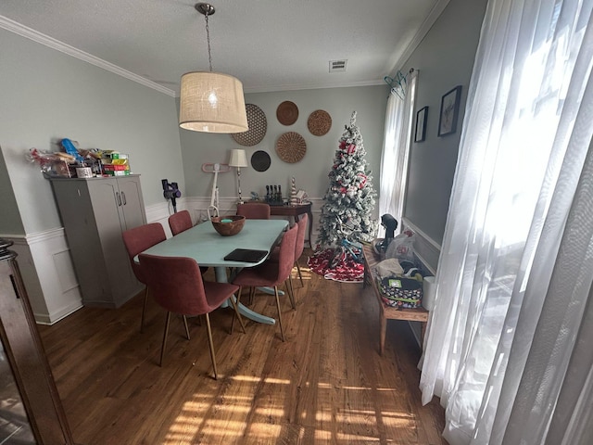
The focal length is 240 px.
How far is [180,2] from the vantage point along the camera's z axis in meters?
1.74

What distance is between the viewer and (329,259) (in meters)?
3.60

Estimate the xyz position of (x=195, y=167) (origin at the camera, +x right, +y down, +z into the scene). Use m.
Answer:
(-1.78, -0.97, 4.26)

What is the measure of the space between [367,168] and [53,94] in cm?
352

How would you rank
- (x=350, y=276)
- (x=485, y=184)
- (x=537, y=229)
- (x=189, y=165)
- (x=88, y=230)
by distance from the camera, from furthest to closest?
1. (x=189, y=165)
2. (x=350, y=276)
3. (x=88, y=230)
4. (x=485, y=184)
5. (x=537, y=229)

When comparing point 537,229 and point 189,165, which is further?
point 189,165

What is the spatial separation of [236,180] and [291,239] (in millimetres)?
2638

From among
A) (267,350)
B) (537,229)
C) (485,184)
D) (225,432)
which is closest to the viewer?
(537,229)

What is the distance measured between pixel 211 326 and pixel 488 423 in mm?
1985

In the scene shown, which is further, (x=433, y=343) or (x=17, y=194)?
(x=17, y=194)

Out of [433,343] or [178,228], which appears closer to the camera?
[433,343]

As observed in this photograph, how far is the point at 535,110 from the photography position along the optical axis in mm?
837

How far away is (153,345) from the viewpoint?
78.2 inches

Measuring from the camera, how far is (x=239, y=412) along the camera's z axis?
145 cm

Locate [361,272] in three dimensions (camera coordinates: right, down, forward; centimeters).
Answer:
(87, 66, 322)

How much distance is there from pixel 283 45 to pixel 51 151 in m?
2.45

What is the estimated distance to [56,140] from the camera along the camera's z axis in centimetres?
232

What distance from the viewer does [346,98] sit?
12.1 feet

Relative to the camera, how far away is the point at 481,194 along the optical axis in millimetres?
1122

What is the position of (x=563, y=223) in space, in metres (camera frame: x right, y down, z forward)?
(0.77, 0.00, 0.69)

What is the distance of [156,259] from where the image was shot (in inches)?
55.7

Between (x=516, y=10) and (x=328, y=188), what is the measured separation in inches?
107

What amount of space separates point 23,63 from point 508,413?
390 cm
